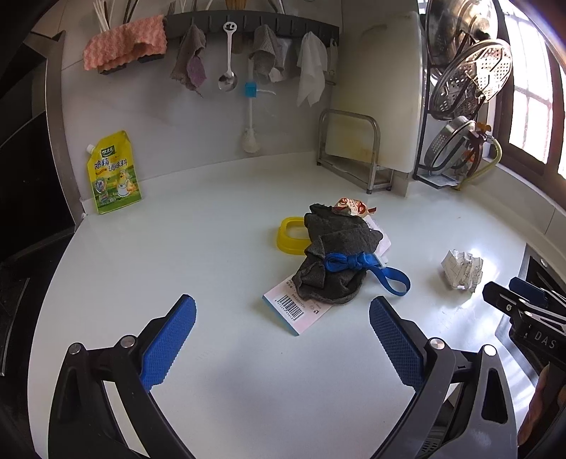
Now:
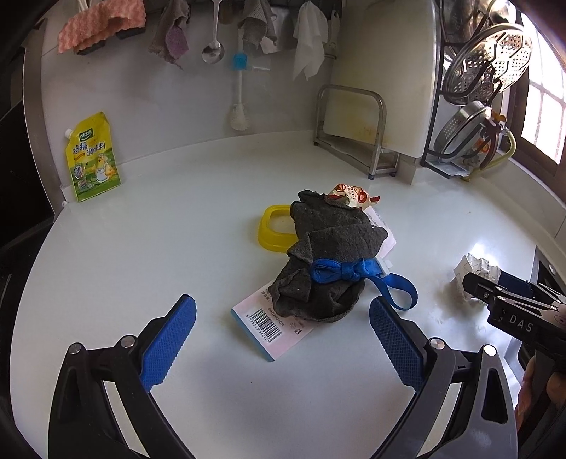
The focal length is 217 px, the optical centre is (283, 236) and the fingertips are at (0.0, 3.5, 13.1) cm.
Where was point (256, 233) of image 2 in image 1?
[276, 240]
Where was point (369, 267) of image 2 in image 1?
[369, 259]
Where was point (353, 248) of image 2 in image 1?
[356, 245]
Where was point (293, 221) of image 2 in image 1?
[306, 229]
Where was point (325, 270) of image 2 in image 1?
[335, 261]
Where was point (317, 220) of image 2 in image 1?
[326, 226]
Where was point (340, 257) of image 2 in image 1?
[346, 252]
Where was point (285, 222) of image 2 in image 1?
[299, 231]
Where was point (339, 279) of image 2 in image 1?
[346, 268]
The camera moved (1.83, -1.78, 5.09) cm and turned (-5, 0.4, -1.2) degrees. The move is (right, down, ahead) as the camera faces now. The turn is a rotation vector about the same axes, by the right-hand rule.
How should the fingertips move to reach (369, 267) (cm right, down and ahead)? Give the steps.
Match in image 1: (369, 259)
Lens distortion: small
Corrected for the turn = (369, 259) rotated by (5, -0.4, 1.2) degrees = (366, 242)
Shift in y = 242 - 267 = -25 px
Pixels from centre = 242 - 236 = 6 px
Depth = (focal length * move down - pixels from centre * move ahead) / shift = (217 * (-1.78) - 6 * 5.09) / (-25) = (-386.26 - 30.54) / (-25) = -416.8 / (-25) = 16.7 cm
Right of the camera ≈ 7.1 cm
Down from the camera ≈ 2.5 cm
From the fingertips = (right, down, depth) - fingertips = (7.1, 2.5, 16.7) - (0.0, 3.5, 13.1) = (7.1, -1.0, 3.6) cm
If I closed now, would that point be between the fingertips? no
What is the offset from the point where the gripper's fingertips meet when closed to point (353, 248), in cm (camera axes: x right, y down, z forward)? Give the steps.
Match in image 1: (356, 245)
Lens distortion: small
Corrected for the turn = (356, 245) rotated by (5, -0.4, 1.2) degrees = (354, 228)
Shift in y = 228 - 248 = -20 px
Pixels from centre = 228 - 236 = -8 px
Depth = (focal length * move down - pixels from centre * move ahead) / shift = (217 * (-1.78) - (-8) * 5.09) / (-20) = (-386.26 - (-40.72)) / (-20) = -345.54 / (-20) = 17.3 cm
Right of the camera ≈ 5.8 cm
Down from the camera ≈ 1.0 cm
From the fingertips = (right, down, depth) - fingertips = (5.8, 1.0, 17.3) - (0.0, 3.5, 13.1) = (5.8, -2.5, 4.2) cm
If I closed now, would that point be between the fingertips? no
